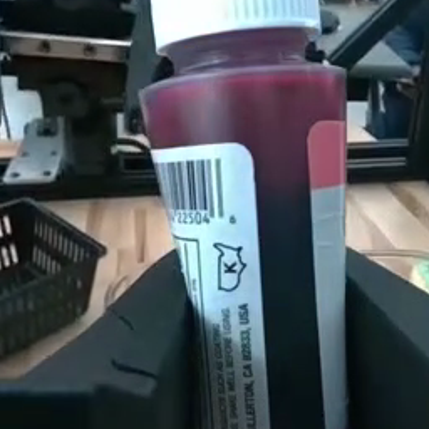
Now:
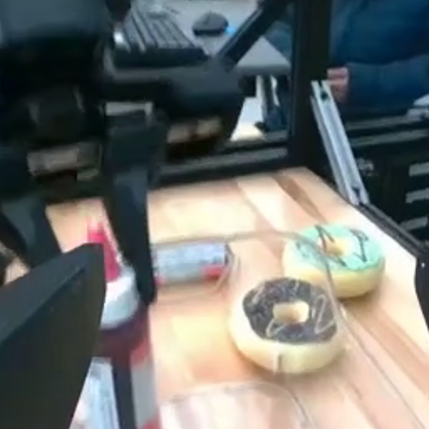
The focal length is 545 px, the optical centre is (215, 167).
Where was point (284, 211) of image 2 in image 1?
[403, 228]
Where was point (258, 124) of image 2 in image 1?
[367, 130]
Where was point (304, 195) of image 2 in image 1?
[425, 212]
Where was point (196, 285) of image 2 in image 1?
hidden
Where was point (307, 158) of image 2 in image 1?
out of view
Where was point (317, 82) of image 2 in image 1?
out of view
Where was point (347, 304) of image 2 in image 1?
out of view
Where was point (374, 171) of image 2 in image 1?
out of view
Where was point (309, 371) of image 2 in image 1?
out of view
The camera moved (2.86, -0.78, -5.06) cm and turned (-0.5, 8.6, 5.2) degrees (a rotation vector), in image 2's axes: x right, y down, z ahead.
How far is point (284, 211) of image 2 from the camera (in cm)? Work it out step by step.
Match in image 1: (403, 228)
Lens distortion: small
Without the rotation = (403, 228) rotated by (0.5, -8.6, -5.2) degrees = (320, 208)
Disparity in x = 320 − 284 = 36 px
Pixels from centre = 320 − 215 = 105 px
Depth = (focal length × move right − pixels from centre × move ahead) ÷ disparity = (545 × 2.86 − 105 × (-5.06)) ÷ 36 = (1558.7 − (-531.3)) ÷ 36 = 2090 ÷ 36 = 58.1 cm
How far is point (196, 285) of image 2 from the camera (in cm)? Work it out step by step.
Match in image 1: hidden, so can't triangulate
Depth ≈ 45.3 cm
